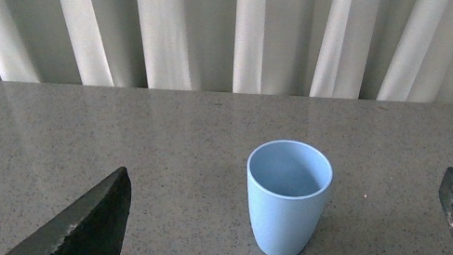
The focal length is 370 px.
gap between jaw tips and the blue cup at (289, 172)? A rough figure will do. 30 cm
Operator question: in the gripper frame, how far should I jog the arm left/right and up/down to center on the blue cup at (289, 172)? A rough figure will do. right 4 cm; down 19 cm
